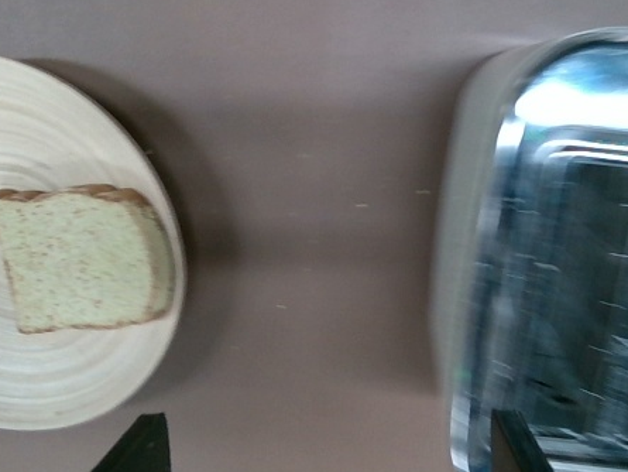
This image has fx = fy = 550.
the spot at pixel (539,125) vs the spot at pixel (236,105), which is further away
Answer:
The spot at pixel (236,105).
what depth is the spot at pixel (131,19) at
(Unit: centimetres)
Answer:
~41 centimeters.
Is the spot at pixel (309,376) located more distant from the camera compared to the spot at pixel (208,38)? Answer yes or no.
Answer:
Yes.
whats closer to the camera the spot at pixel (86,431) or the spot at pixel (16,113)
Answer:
The spot at pixel (16,113).
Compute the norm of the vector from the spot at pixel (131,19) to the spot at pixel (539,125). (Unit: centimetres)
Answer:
~32 centimeters.
